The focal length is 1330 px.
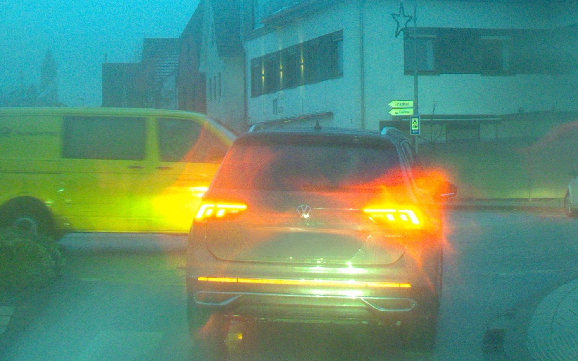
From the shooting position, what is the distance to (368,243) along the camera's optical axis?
888 cm

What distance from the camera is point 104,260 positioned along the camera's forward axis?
17.4 m

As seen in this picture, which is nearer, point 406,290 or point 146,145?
point 406,290

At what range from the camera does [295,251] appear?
8.95m

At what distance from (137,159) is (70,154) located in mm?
888

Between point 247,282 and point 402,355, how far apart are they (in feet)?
4.20

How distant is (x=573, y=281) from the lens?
1513 centimetres

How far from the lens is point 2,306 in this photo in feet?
36.1

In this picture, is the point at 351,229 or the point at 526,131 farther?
the point at 526,131

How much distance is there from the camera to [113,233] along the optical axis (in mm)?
17681

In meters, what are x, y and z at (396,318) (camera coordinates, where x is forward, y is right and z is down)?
(8.84, 0.72, 0.91)

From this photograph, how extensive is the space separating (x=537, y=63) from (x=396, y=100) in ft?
23.5

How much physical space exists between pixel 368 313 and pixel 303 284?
0.47 meters

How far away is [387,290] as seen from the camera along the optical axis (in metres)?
8.80

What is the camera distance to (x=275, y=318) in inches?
350

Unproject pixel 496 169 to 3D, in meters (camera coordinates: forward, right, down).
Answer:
(43.22, 6.75, -0.37)

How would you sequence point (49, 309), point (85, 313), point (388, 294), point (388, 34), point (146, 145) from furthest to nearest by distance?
point (388, 34)
point (146, 145)
point (85, 313)
point (49, 309)
point (388, 294)

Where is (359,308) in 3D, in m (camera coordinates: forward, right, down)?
(8.80, 0.47, 0.84)

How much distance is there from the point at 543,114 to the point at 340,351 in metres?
42.0

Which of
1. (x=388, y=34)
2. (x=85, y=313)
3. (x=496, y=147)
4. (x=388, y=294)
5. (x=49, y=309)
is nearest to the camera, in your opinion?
(x=388, y=294)

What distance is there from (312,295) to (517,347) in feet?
7.54

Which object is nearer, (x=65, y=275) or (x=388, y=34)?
(x=65, y=275)

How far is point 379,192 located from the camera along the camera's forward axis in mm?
8908
